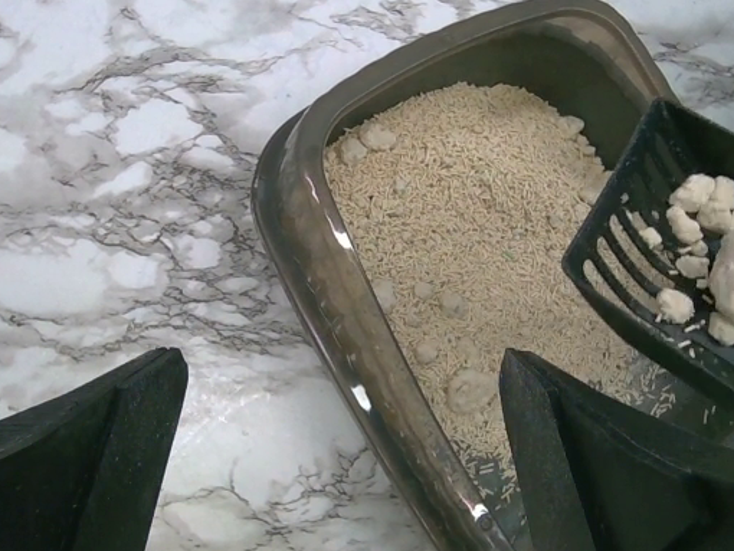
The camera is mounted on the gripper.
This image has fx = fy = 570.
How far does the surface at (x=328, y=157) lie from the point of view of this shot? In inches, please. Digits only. 14.3
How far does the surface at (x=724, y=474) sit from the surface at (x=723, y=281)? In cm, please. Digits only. 17.7
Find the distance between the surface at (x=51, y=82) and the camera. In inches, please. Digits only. 15.4
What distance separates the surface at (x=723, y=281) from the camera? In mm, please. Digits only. 215
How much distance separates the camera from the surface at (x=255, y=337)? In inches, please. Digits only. 14.1
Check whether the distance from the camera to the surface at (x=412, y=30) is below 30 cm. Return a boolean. false
